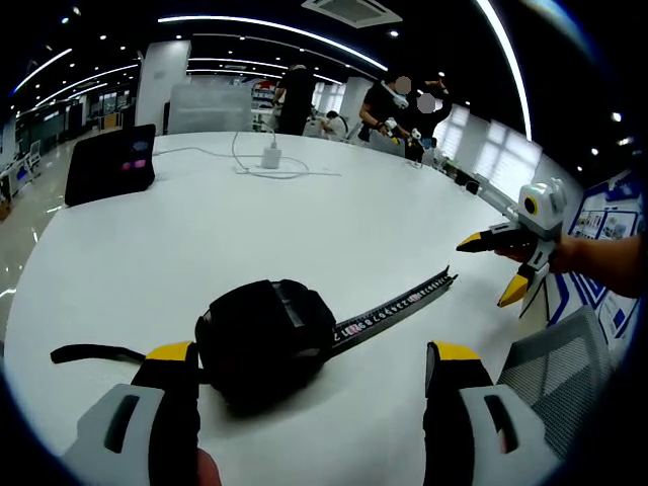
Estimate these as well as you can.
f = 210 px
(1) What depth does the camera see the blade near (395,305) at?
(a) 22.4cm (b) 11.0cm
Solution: a
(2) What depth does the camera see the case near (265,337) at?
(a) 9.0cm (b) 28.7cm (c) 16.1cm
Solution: a
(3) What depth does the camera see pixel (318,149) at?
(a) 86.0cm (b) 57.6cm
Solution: a
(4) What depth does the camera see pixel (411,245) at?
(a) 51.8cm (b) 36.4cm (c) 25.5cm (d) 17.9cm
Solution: b
